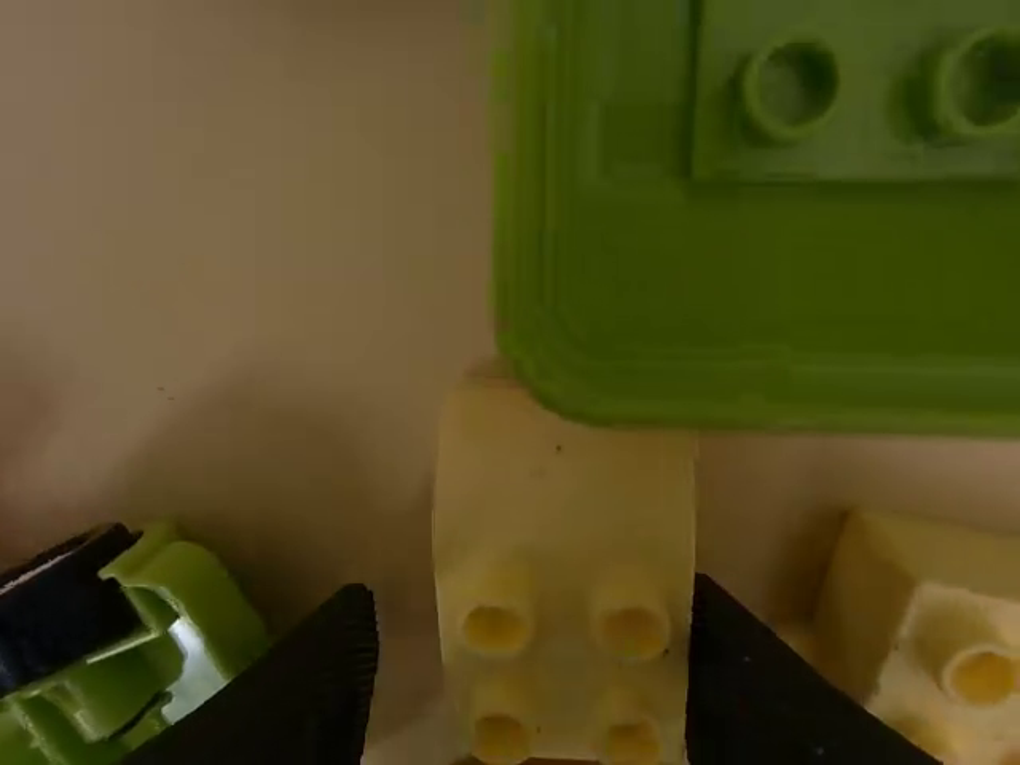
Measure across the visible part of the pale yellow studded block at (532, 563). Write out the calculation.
True span: about 3.1 cm
Edge pixels: (434, 563), (694, 563)
Span in pixels = 694 - 434 = 260 px
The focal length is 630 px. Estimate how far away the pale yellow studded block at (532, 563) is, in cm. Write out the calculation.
Depth = focal length * true span / span in pixels = 630 * 3.1 / 260 = 7.5 cm
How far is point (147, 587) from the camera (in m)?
0.083
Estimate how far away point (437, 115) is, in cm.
8.4
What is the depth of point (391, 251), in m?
0.089
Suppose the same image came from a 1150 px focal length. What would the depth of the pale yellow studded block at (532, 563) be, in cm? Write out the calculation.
Depth = focal length * true span / span in pixels = 1150 * 3.1 / 260 = 13.7 cm
